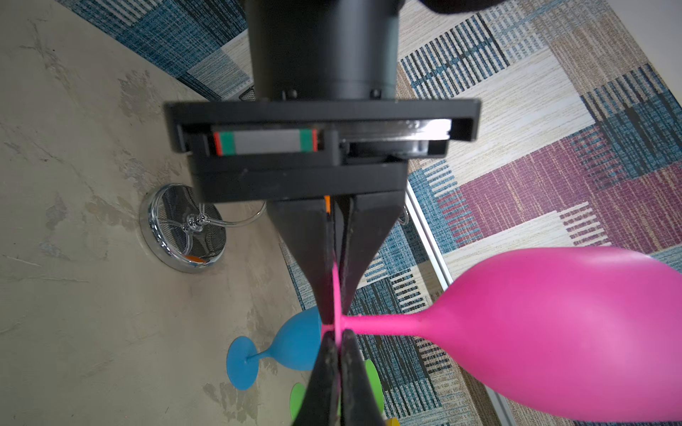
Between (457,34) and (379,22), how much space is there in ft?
2.40

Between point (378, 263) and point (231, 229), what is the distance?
0.38 metres

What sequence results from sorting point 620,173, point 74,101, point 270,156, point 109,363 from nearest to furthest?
point 270,156 < point 109,363 < point 74,101 < point 620,173

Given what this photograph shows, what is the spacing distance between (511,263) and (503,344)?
0.04 meters

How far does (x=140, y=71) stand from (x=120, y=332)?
1.439 ft

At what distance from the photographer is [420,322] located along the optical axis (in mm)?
123

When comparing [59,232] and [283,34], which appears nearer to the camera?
[283,34]

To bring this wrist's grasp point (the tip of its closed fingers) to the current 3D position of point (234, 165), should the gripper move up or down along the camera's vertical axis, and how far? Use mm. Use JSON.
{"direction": "up", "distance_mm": 63}

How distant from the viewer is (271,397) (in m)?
0.43

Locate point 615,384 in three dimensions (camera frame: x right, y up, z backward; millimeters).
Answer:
(119, -70, -102)

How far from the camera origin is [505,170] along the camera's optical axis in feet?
1.89

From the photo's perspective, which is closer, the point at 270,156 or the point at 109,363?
the point at 270,156

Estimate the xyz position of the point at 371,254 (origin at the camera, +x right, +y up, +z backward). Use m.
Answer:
(0.014, -0.017, -0.098)

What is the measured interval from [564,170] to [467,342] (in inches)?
25.18

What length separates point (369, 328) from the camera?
119 millimetres

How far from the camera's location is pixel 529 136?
22.28 inches

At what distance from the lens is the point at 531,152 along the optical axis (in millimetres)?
563

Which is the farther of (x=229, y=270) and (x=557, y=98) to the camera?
(x=557, y=98)

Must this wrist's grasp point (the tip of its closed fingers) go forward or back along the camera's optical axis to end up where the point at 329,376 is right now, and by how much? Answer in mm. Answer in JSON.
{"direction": "back", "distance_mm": 24}

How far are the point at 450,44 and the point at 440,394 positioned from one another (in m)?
0.84

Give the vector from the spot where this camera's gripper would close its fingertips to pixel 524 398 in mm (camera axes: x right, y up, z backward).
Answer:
(89, -32, -18)

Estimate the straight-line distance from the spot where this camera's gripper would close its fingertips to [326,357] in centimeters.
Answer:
1.8

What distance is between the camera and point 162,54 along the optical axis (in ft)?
1.83

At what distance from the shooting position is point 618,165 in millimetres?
516

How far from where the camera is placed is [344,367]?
74 mm

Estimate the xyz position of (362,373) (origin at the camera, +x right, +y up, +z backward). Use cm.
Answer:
(0.7, -4.6, -7.1)

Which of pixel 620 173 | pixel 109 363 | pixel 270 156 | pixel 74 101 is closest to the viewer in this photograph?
pixel 270 156
